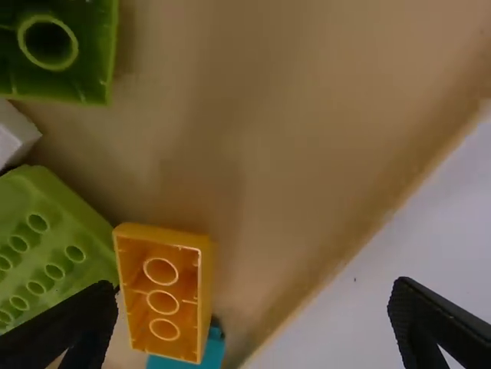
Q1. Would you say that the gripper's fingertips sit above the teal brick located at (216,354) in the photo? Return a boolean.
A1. true

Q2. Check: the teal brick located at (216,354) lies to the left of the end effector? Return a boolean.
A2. true

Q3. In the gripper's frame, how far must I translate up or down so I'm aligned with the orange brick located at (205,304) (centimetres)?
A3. 2.2 centimetres down

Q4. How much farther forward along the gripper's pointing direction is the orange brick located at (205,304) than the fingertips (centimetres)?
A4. approx. 1.7 centimetres

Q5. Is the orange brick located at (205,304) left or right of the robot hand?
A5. left

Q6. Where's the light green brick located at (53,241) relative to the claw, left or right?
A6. left

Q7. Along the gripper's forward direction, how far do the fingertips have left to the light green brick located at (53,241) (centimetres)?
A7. approx. 2.2 centimetres

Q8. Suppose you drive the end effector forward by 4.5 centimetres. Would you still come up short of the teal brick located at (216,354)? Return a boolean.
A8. false

